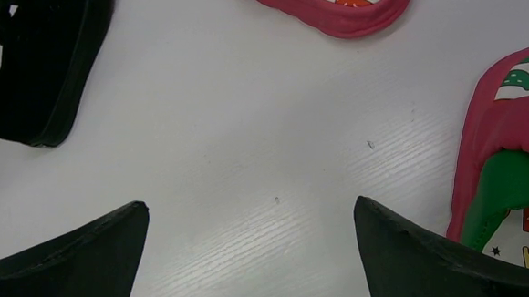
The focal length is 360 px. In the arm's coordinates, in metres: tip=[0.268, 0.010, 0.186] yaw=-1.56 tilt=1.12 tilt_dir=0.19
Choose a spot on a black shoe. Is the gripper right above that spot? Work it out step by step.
Black shoe: at (53, 35)
Where the gripper would land: (324, 222)
Offset right in the picture ≈ -0.259 m
Offset up in the picture ≈ 0.194 m
Picture right, in the arm's axes = (cos(yaw), sin(yaw)) = (cos(-1.56), sin(-1.56)) = (0.011, -1.000)
Picture up, in the arm's axes = (-sin(yaw), cos(yaw)) = (1.000, 0.011)
Move = offset right × picture right + offset up × picture up = -0.259 × (0.011, -1.000) + 0.194 × (1.000, 0.011) = (0.191, 0.261) m
Target = tip + move = (0.268, 0.010) + (0.191, 0.261) = (0.459, 0.271) m
Distance to move = √(0.191² + 0.261²) = 0.323 m
Lined up (within 0.02 m)? 0.323 ≥ 0.02, so no
